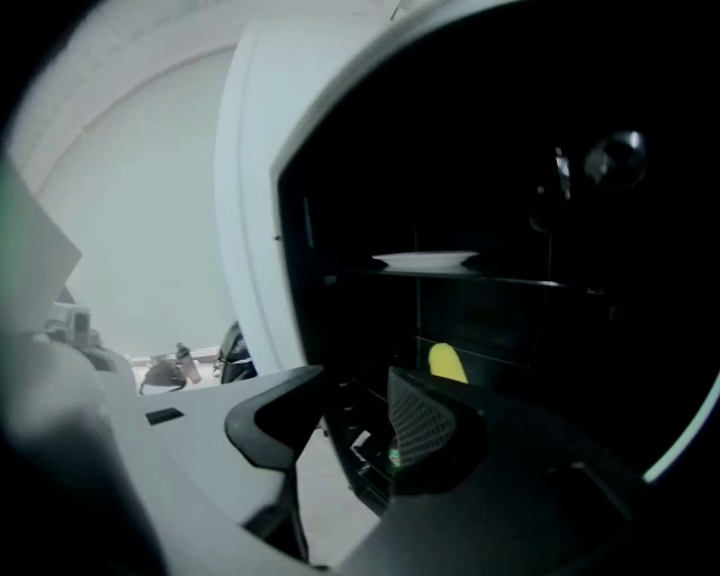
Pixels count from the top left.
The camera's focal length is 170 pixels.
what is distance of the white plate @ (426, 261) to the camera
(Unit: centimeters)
About 24.6 centimeters.
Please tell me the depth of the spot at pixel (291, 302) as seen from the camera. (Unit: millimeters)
About 232 millimeters from the camera.
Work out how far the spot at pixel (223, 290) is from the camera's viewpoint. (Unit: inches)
Looks like 29.6 inches.
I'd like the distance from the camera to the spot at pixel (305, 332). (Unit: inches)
It's about 9.8 inches away.
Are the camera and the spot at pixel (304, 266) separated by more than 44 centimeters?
no
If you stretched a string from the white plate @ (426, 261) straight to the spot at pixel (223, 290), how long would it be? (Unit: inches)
That's roughly 38.1 inches.
